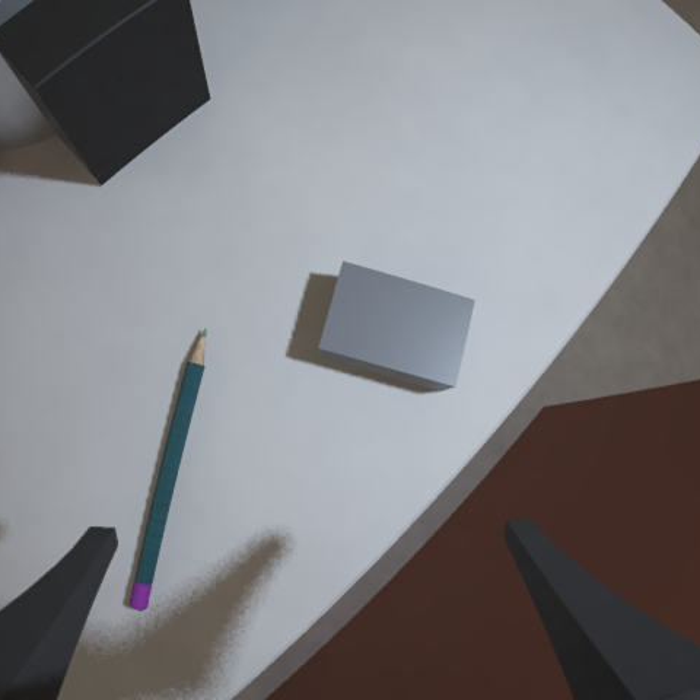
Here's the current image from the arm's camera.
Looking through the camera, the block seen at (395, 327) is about 21.5 centimeters away.
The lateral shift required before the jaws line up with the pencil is 5.4 centimeters left.
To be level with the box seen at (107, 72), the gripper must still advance 8.8 centimeters.
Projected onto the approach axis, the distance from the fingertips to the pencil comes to 8.2 centimeters.
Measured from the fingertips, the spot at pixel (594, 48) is 29.7 centimeters away.
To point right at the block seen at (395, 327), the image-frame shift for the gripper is up.
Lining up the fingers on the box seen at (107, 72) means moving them 7.2 centimeters left and 12.5 centimeters up.
